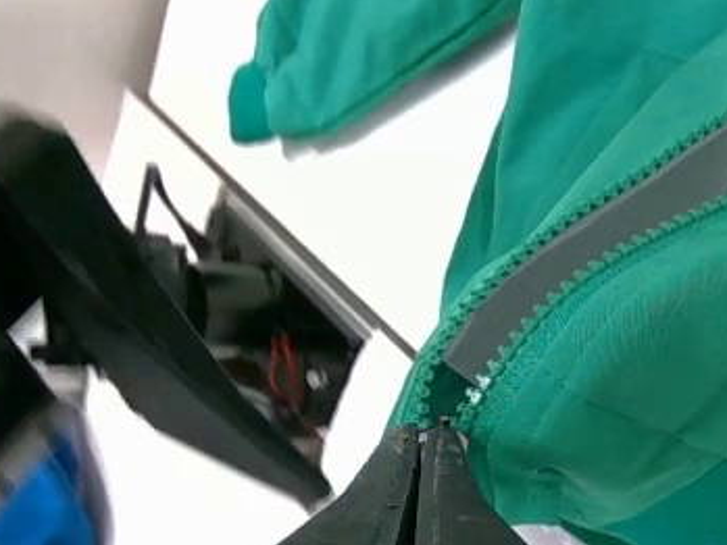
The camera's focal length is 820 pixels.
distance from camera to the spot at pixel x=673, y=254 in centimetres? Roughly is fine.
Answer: 15
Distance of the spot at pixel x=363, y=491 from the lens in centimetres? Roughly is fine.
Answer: 11
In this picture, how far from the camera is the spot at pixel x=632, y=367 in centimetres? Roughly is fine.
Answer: 15
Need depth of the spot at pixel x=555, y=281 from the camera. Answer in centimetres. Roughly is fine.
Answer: 16
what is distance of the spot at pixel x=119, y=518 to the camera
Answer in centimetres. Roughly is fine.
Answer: 78
